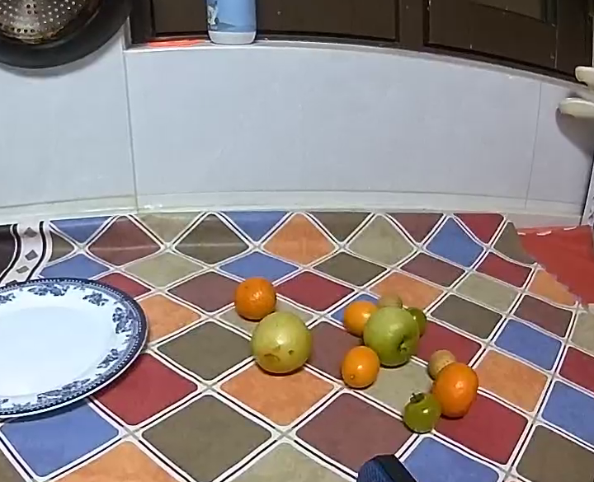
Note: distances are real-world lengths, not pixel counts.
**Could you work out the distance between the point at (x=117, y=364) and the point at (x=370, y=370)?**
Roughly 20.1cm.

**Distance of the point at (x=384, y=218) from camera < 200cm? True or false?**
True.

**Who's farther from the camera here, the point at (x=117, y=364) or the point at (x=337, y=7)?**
The point at (x=337, y=7).

